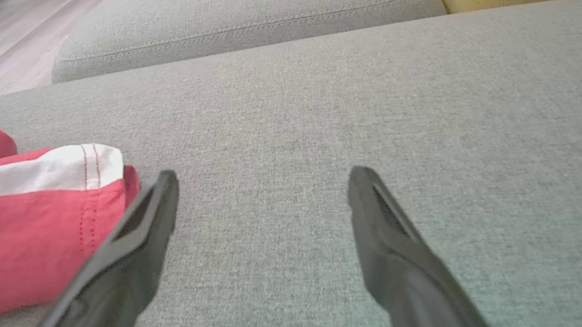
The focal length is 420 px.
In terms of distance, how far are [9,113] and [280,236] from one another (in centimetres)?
29.1

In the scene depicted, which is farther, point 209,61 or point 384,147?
point 209,61

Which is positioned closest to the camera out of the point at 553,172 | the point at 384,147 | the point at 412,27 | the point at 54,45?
the point at 553,172

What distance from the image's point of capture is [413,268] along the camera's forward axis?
0.08 metres

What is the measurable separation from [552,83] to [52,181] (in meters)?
0.25

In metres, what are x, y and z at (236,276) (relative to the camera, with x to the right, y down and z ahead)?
(-0.021, 0.044, 0.163)

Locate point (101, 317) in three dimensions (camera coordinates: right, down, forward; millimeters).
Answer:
(-31, 26, 69)

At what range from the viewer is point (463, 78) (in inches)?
9.71

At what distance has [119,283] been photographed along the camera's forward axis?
7.5 centimetres

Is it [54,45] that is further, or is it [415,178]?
[54,45]

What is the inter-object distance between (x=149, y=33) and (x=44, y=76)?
1152 millimetres

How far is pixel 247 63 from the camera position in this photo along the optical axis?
1.086ft

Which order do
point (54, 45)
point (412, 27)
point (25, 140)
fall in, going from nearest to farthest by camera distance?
point (25, 140) → point (412, 27) → point (54, 45)

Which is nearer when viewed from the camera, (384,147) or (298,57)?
(384,147)

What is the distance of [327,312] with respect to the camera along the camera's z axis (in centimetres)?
14.7

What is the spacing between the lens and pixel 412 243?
0.08m

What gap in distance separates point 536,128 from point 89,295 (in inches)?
7.89

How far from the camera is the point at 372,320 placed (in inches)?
5.64

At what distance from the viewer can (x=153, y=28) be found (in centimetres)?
54.8

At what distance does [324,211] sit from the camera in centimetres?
18.1

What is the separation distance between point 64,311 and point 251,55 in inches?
11.90

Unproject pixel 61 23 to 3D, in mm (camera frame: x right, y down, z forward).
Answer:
(-1136, -693, 1981)

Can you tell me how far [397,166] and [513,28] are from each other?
174 millimetres
